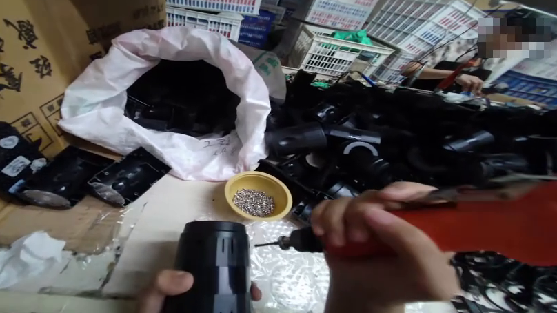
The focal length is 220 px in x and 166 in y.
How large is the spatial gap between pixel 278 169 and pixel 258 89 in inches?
7.50

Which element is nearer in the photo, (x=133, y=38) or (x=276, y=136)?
(x=133, y=38)

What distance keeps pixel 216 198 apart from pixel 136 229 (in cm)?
13.3

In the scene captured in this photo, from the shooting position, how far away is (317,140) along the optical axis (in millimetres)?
431

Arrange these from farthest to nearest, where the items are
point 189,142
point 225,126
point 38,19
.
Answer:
point 225,126 → point 189,142 → point 38,19

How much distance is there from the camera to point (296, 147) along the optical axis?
17.02 inches

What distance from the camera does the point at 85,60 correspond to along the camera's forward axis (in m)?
0.297

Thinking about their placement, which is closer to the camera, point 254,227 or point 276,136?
point 254,227

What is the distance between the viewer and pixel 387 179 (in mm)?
448

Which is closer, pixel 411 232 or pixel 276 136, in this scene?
pixel 411 232

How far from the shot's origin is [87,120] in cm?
29.4

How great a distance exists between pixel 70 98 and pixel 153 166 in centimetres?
20.3

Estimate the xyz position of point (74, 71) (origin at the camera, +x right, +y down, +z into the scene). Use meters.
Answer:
(-0.342, -0.187, 0.280)

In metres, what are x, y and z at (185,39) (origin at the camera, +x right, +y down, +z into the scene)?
(-0.134, -0.230, 0.274)

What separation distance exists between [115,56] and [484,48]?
1513mm

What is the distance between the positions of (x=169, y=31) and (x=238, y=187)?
360 mm

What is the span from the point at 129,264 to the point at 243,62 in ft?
1.310

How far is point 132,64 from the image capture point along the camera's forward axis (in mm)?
285

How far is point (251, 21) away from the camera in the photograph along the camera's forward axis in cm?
248.0

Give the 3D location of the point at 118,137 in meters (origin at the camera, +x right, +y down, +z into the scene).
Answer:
(-0.268, -0.038, 0.317)

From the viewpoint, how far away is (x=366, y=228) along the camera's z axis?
170 millimetres

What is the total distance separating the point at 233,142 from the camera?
0.468 m

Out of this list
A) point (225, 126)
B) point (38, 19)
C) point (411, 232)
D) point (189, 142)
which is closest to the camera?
point (411, 232)
